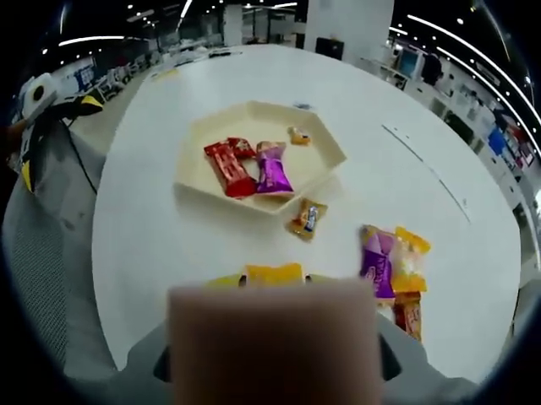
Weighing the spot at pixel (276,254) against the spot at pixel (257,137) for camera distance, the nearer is the spot at pixel (276,254).
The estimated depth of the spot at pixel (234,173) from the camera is 18.8 cm.
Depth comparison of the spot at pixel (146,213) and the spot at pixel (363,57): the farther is the spot at pixel (363,57).
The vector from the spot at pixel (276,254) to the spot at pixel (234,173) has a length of 9.5 cm.
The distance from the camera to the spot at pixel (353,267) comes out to 15.2 cm.
